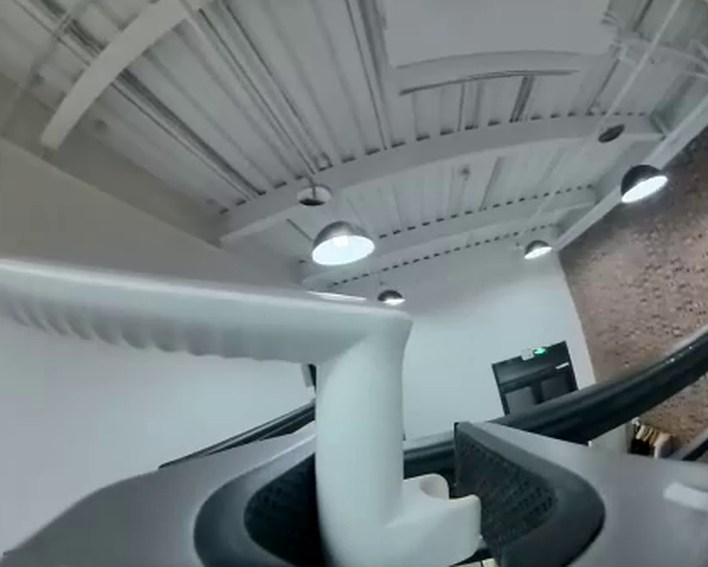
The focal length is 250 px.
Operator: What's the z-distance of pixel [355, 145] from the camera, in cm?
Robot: 230.6 cm
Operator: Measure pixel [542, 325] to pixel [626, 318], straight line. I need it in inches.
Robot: 71.9 in
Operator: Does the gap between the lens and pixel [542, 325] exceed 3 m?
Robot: yes
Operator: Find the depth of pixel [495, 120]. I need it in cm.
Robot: 210.3 cm
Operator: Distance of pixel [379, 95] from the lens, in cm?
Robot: 180.0 cm
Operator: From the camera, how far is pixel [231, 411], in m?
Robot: 2.202 m
